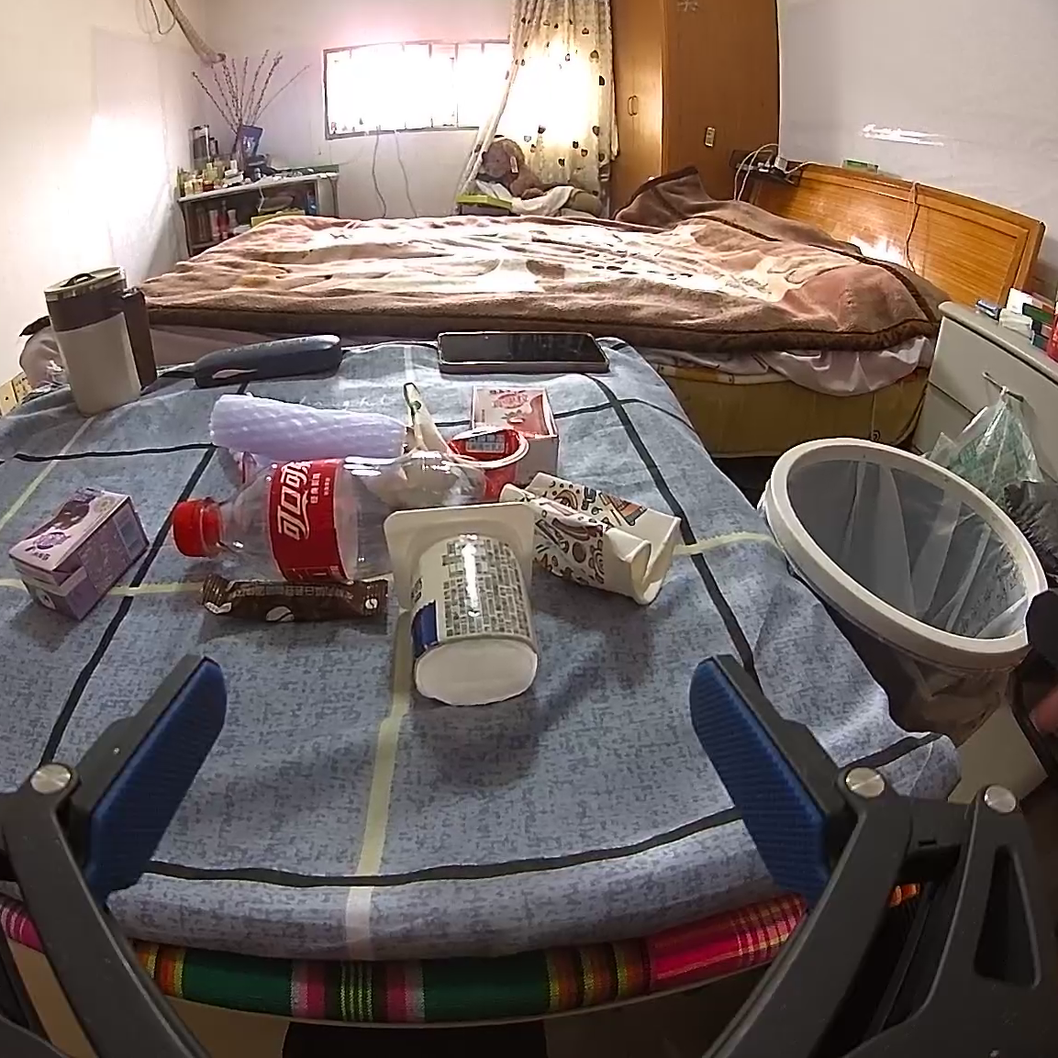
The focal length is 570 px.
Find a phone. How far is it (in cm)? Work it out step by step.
Position in the image: (522, 350)
Opposite edges: (437, 353), (605, 353)
Span in the image = 605 - 437 = 168 px
True span ~ 16.3 cm
Distance = focal length * true span / span in the image = 570 * 16.3 / 168 = 55.3 cm
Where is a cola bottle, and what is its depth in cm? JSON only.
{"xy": [289, 529], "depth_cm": 24.6}
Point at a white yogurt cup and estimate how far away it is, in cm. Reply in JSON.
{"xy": [471, 599], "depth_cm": 19.7}
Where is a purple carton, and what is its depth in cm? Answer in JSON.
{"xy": [78, 550], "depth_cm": 24.9}
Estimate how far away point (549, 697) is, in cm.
21.1
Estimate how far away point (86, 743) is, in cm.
18.7
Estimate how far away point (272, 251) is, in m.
1.339
